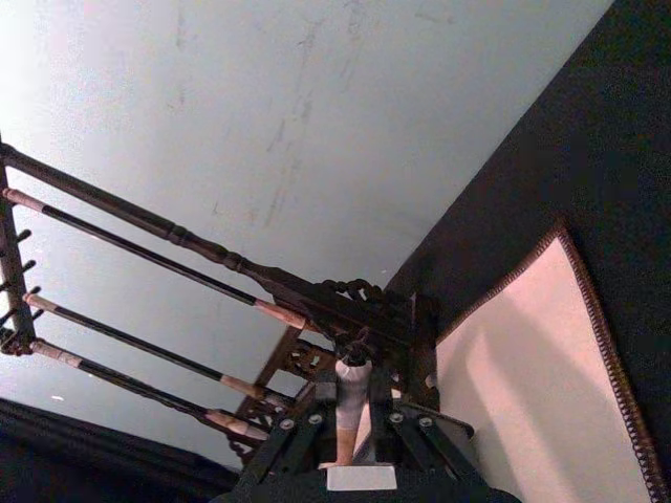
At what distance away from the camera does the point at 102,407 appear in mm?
923

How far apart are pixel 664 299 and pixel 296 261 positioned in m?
0.39

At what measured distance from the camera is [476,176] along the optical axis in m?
0.37

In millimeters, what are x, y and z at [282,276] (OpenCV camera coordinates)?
(-35, 17, 289)

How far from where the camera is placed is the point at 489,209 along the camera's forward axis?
32.6cm

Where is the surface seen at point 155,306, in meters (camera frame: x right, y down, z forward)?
(-0.270, 0.083, 0.627)

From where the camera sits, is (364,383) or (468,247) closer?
(364,383)

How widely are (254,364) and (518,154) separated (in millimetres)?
531

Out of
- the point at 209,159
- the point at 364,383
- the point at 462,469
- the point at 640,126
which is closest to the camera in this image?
the point at 462,469

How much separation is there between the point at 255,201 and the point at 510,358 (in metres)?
0.32

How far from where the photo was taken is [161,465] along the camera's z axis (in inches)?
39.04

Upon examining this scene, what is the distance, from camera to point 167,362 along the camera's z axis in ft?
2.43

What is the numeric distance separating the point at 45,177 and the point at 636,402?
333mm

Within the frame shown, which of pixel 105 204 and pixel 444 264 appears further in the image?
pixel 444 264

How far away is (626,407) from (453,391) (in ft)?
0.40

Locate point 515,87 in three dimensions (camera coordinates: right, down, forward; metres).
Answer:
(0.146, -0.132, 0.329)

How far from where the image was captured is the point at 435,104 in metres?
0.35

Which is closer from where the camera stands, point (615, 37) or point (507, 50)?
point (615, 37)

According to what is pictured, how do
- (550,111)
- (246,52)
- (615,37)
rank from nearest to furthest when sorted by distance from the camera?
1. (615,37)
2. (550,111)
3. (246,52)

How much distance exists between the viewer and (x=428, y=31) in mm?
315

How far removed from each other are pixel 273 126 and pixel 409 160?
5.24 inches

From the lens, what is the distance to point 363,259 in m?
0.48

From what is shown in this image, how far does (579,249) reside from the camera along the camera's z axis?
0.692ft
